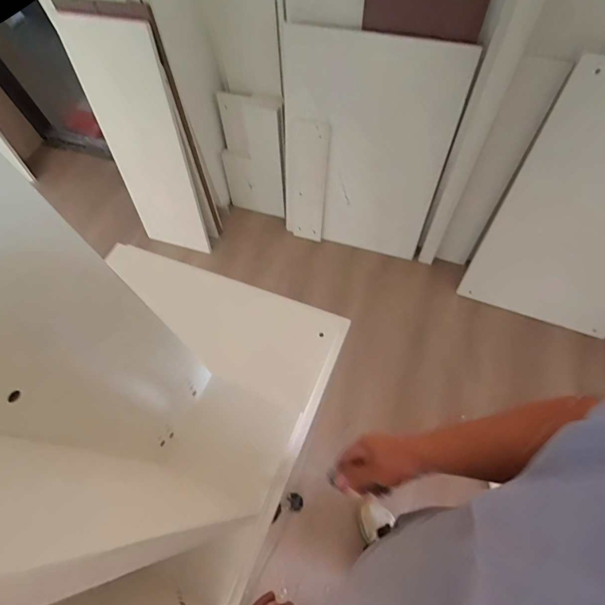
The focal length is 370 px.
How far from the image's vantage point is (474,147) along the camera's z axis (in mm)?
1481

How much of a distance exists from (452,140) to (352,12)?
2.032 ft

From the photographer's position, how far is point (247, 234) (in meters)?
2.015

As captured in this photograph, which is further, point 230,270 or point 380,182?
point 230,270

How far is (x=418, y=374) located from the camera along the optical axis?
197.9 centimetres

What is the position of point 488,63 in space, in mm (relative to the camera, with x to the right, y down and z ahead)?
(628, -806, 1281)

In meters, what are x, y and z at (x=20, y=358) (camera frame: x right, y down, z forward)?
(-0.259, 0.051, 0.340)

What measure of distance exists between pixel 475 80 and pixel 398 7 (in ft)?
1.208

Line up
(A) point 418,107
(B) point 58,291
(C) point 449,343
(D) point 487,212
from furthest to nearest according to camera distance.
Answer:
(C) point 449,343
(D) point 487,212
(A) point 418,107
(B) point 58,291

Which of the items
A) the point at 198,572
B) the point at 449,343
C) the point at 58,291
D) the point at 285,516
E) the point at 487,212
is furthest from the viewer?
the point at 449,343

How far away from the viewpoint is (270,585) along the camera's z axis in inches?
48.19

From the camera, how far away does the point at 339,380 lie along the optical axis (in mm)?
2061

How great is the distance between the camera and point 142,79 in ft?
4.663

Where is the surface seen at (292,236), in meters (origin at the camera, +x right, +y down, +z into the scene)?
(-0.053, -0.349, 1.978)

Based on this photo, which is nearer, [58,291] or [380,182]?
[58,291]

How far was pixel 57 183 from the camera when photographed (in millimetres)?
2423

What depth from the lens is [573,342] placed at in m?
1.585

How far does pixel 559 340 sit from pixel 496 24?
1.229 metres

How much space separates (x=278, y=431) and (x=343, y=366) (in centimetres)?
135.6

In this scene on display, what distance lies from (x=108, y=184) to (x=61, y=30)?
1.014m

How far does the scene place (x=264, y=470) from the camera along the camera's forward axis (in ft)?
2.278

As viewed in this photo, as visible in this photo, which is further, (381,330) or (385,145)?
(381,330)

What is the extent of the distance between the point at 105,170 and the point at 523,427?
2687mm
